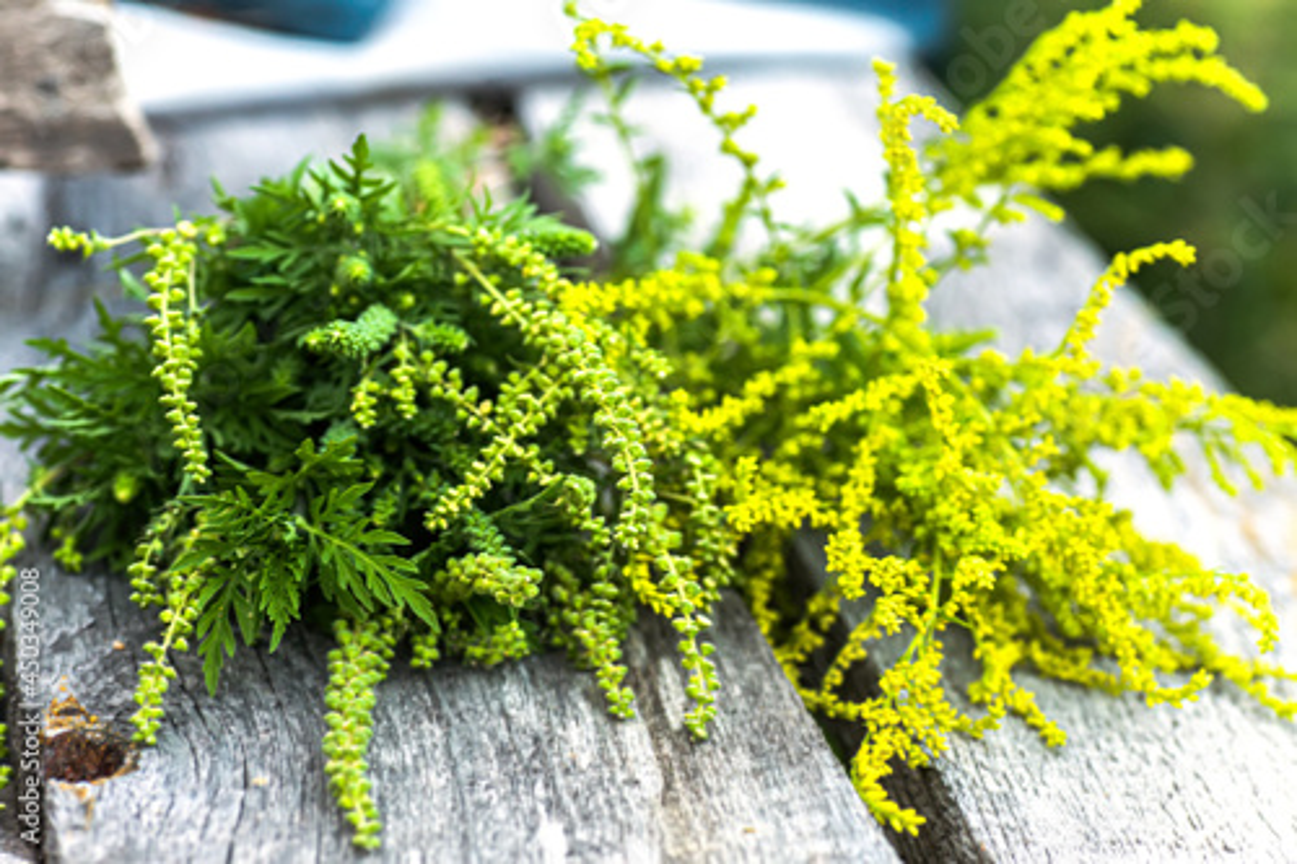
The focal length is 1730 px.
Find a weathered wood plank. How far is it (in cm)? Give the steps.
Position in the image: (452, 756)
Opposite edges: (47, 678), (849, 787)
Span in the image = sqrt((849 - 47)^2 + (787 - 678)^2) = 809 px
True span ≈ 14.8 cm
Distance from the camera = focal length * true span / span in the image = 1730 * 14.8 / 809 = 31.6 cm
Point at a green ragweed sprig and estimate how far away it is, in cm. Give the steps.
Position in the image: (356, 720)
Opposite edges: (356, 844), (359, 624)
Span in the image = sqrt((359 - 356)^2 + (844 - 624)^2) = 220 px
True span ≈ 3.9 cm
Distance from the camera = focal length * true span / span in the image = 1730 * 3.9 / 220 = 30.7 cm
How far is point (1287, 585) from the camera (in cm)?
40.8
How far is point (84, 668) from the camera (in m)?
0.329
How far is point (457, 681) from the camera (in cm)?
33.3
